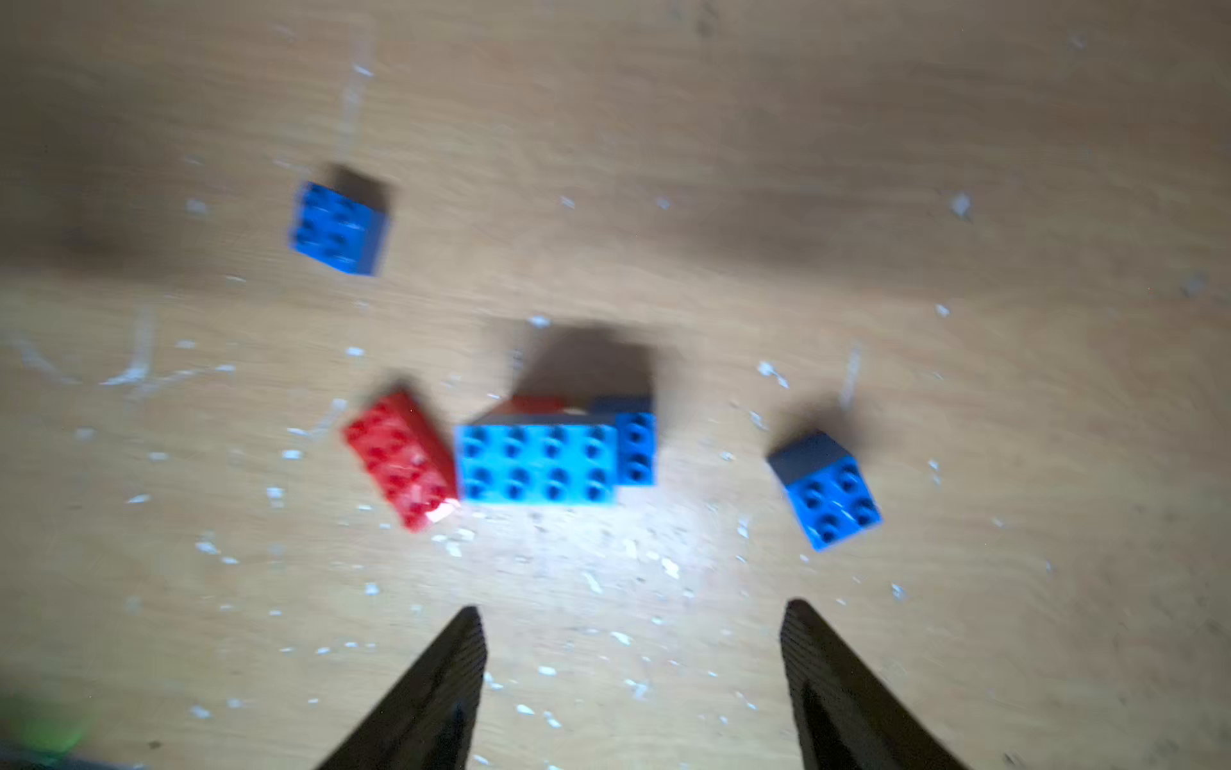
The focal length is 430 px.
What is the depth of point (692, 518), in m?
0.233
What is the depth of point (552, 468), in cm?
17.3
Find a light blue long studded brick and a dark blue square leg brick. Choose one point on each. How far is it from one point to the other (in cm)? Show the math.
Light blue long studded brick: at (519, 463), depth ≈ 17.3 cm
Dark blue square leg brick: at (814, 466), depth ≈ 19.2 cm
Gap in the image plane ≈ 12.6 cm
Depth gap = 19.2 - 17.3 = 1.9 cm
Distance = √(gap in the image plane² + depth gap²) = √(12.6² + 1.9²) = 12.7 cm
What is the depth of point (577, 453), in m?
0.171
